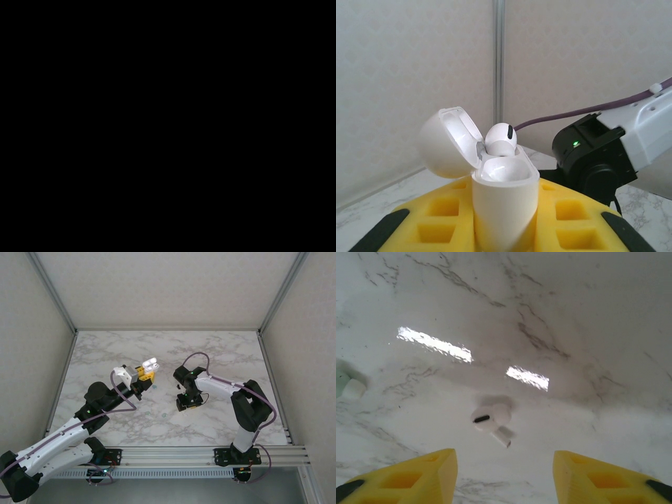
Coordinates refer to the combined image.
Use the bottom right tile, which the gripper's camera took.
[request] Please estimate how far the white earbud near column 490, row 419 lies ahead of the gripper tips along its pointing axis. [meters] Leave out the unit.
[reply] 0.023
